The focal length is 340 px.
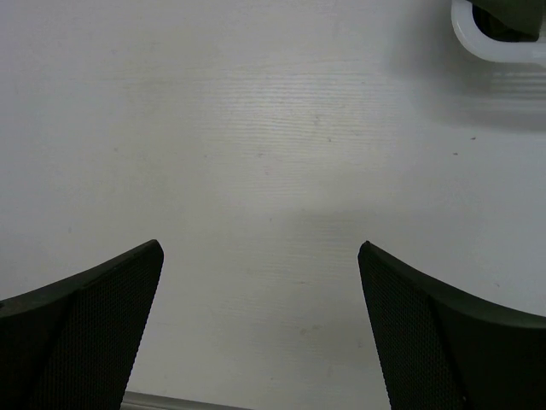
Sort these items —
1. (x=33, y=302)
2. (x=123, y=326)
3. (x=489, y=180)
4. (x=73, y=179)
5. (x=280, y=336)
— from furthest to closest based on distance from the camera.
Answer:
(x=73, y=179) > (x=280, y=336) > (x=489, y=180) > (x=123, y=326) > (x=33, y=302)

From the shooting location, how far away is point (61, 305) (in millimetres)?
80

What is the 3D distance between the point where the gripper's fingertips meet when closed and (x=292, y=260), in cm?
22.6

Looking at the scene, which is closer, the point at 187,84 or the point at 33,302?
the point at 33,302

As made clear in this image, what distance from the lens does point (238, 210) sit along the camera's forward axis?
378mm

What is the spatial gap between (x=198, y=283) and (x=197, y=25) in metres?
0.294

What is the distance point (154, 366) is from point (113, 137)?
28.6cm

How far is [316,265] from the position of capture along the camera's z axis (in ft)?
1.199

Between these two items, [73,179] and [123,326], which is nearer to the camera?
[123,326]

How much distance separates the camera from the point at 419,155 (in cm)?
33.9

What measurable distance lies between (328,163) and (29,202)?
0.384 meters

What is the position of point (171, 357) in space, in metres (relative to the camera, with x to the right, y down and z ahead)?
(-0.125, 0.180, 0.406)

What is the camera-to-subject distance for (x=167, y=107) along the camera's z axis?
15.16 inches

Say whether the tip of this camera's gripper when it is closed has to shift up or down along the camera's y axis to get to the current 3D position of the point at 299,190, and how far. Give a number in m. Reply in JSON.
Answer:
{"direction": "up", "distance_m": 0.038}

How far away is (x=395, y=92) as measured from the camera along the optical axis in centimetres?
33.9

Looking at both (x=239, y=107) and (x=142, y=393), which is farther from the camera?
(x=142, y=393)

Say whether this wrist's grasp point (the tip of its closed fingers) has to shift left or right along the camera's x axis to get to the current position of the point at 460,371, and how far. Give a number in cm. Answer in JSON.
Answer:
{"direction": "right", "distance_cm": 4.6}

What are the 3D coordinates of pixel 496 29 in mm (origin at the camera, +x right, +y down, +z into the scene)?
(165, -133, 244)

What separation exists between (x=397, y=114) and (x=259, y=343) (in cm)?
29.2

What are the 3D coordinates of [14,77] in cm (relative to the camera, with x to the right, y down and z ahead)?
(-33.0, -16.9, 42.0)

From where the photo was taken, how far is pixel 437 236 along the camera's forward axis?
34.0 centimetres

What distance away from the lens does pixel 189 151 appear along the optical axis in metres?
0.384

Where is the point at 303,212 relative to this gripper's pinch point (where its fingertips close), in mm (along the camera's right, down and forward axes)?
(39, -14, 215)

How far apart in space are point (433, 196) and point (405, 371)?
278 millimetres

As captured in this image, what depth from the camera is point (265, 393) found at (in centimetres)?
38.6

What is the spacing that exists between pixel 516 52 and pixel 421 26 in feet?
0.407

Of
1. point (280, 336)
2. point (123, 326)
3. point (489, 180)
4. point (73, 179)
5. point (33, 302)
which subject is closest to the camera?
point (33, 302)
